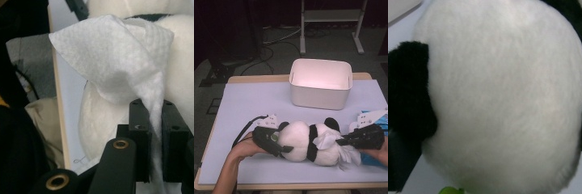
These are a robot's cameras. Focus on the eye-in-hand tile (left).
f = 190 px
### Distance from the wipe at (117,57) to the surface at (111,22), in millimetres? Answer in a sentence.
The distance separating the surface at (111,22) and the wipe at (117,57) is roughly 19 mm.

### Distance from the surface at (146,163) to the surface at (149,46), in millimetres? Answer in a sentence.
The distance separating the surface at (149,46) and the surface at (146,163) is roughly 62 mm.

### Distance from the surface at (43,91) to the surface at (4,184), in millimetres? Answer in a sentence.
The distance separating the surface at (4,184) and the surface at (43,91) is roughly 1046 mm.

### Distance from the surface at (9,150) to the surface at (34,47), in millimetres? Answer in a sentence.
The distance separating the surface at (34,47) and the surface at (9,150) is roughly 1436 mm.

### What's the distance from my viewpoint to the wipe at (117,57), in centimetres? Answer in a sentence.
Looking through the camera, the wipe at (117,57) is about 9.7 cm away.

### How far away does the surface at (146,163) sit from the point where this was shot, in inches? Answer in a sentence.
The range from the camera to the surface at (146,163) is 3.0 in.

